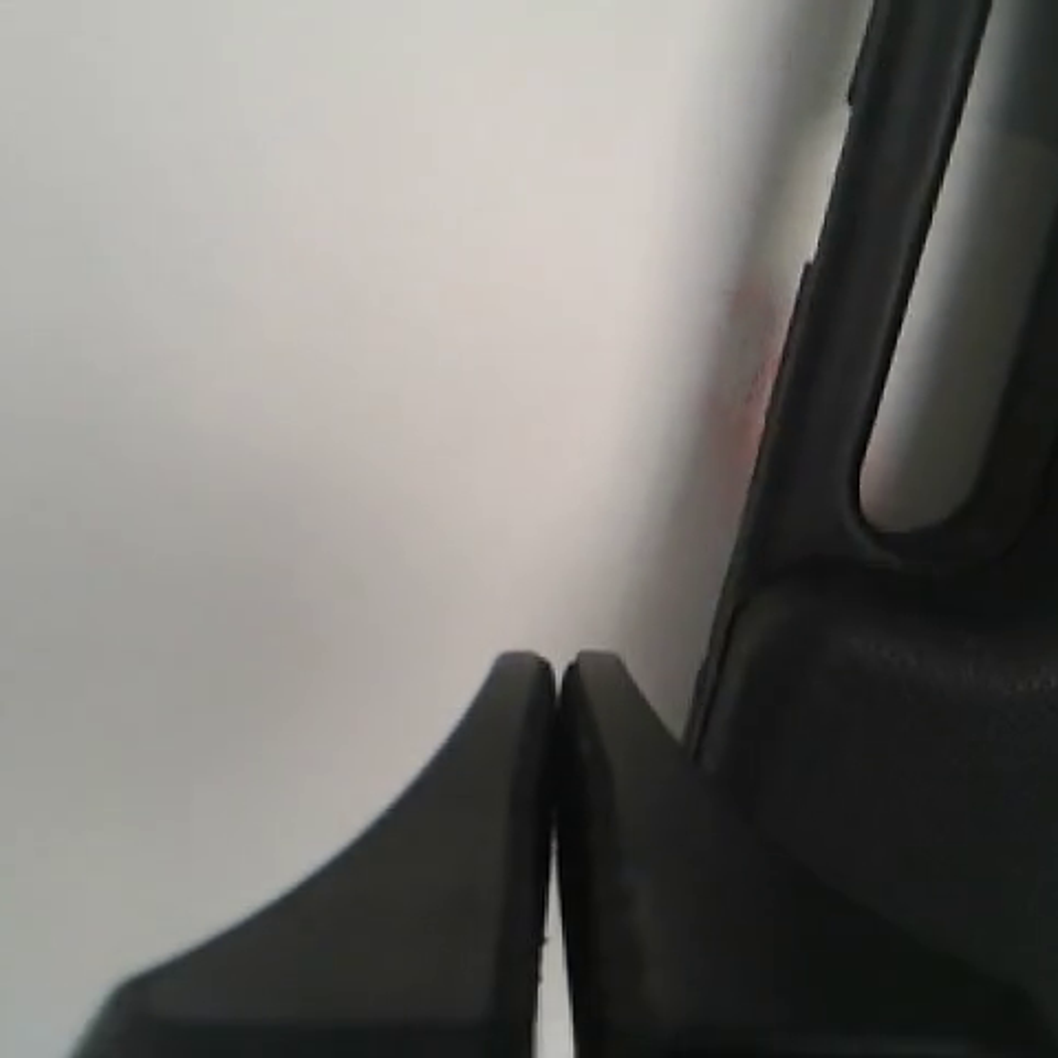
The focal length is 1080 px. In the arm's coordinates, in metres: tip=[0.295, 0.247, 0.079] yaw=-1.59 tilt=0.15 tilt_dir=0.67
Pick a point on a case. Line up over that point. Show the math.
Case: at (986, 796)
Where the gripper would land: (589, 556)
Error right in the image ≈ 0.057 m
Error up in the image ≈ -0.014 m
Image right, in the arm's axes = (cos(yaw), sin(yaw)) = (cos(-1.59), sin(-1.59)) = (-0.019, -1.000)
Image up, in the arm's axes = (-sin(yaw), cos(yaw)) = (1.000, -0.019)
Move = error right × image right + error up × image up = 0.057 × (-0.019, -1.000) + (-0.014) × (1.000, -0.019) = (-0.015, -0.057) m
New position = tip + move = (0.295, 0.247) + (-0.015, -0.057) = (0.280, 0.190) m
Distance to move = √((-0.015)² + (-0.057)²) = 0.059 m
Lined up already (within 0.02 m)? 0.059 ≥ 0.02, so no
